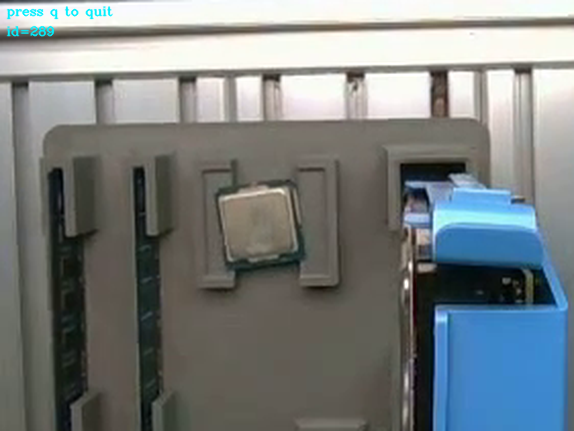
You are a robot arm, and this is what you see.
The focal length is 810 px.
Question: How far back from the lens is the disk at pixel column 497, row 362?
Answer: 4.4 in

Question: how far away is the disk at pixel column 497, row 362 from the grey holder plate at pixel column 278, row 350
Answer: 11.2 in

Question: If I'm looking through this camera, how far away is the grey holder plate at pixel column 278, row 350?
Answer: 15.3 in

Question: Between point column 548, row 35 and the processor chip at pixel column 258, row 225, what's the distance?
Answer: 6.4 in

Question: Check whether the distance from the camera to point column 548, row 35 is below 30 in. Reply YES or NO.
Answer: YES

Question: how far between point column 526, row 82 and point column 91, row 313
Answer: 9.1 in

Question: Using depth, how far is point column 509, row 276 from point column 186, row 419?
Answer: 11.9 in

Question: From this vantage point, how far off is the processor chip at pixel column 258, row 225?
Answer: 14.7 in

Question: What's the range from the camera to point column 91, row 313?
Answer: 15.7 in

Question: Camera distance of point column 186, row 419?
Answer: 15.7 in

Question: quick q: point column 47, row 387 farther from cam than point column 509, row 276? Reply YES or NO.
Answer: YES

